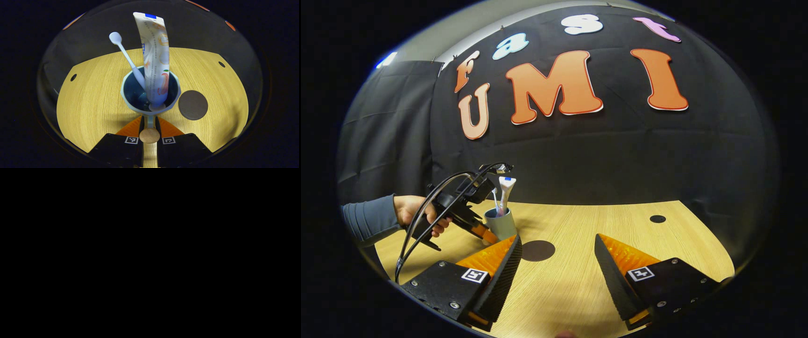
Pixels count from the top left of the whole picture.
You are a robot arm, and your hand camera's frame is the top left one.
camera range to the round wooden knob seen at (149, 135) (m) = 0.074
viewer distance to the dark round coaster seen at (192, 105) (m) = 0.166
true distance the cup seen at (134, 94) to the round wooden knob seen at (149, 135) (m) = 0.100
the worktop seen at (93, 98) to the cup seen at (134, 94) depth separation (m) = 0.029
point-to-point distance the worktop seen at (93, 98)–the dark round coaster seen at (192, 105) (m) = 0.291
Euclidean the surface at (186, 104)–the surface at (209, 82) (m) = 0.141
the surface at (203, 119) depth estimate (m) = 0.141
